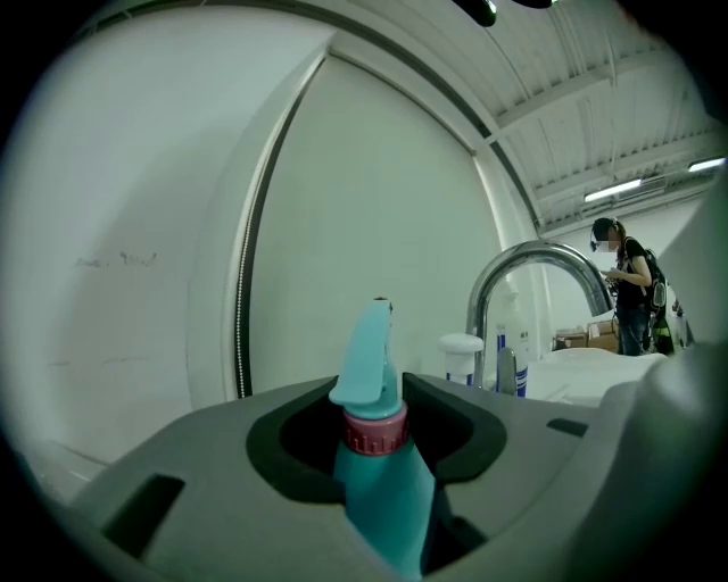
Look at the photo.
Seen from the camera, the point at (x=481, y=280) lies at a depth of 16.5 centimeters.
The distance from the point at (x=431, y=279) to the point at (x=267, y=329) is 48.2 centimeters.
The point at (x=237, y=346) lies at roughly 24.8 centimeters from the camera.
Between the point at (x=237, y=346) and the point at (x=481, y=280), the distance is 37.2 centimeters.
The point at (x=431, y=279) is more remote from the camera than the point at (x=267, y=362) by 27.2 centimeters.
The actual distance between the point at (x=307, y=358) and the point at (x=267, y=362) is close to 7.4 centimeters.
